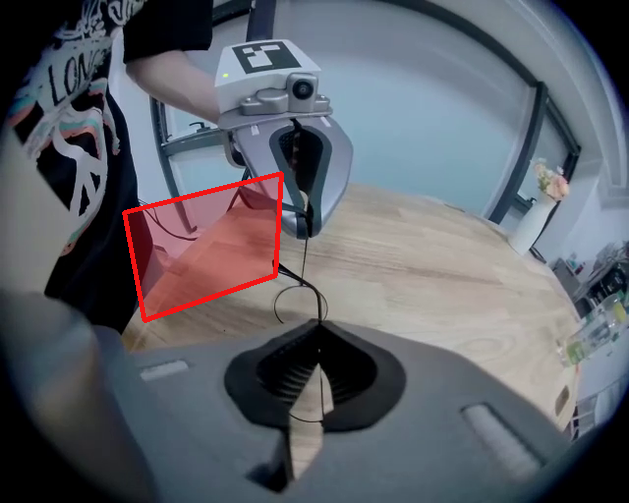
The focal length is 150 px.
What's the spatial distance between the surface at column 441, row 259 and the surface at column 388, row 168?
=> 756 mm.
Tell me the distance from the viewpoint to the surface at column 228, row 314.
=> 134 mm.
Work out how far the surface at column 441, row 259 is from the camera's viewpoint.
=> 228 mm.
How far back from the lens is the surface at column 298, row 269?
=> 189 mm.
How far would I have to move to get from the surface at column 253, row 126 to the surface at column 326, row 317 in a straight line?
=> 191 mm.
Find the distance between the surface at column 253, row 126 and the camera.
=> 99 mm.
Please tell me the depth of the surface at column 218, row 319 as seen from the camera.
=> 128 mm.
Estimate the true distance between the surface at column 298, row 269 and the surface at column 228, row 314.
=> 97 mm.
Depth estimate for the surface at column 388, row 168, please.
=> 769 mm.
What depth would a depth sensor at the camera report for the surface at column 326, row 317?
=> 144 mm.
